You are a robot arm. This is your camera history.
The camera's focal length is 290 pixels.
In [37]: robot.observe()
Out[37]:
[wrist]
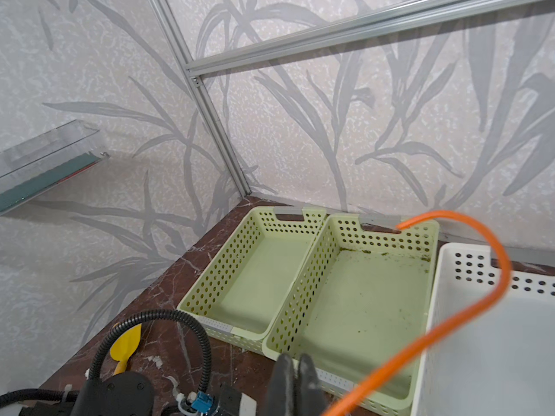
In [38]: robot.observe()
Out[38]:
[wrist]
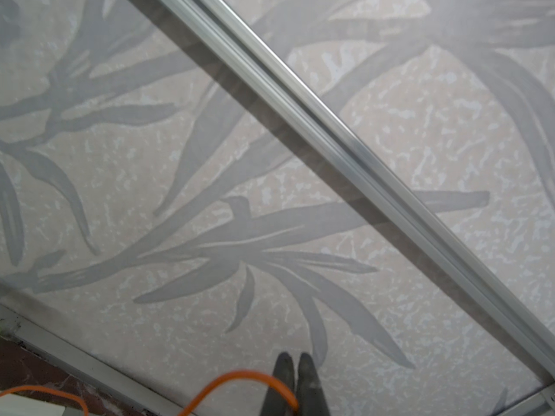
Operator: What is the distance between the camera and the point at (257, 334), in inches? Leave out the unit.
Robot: 14.8
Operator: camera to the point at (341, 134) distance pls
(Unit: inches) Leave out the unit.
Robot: 9.4
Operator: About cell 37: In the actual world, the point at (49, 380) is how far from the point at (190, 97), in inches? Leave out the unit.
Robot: 27.8
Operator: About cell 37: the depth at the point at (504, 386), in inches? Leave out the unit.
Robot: 14.1
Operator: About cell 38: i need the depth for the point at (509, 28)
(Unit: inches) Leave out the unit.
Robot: 8.8
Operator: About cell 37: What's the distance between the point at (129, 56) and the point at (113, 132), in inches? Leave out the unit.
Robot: 7.0
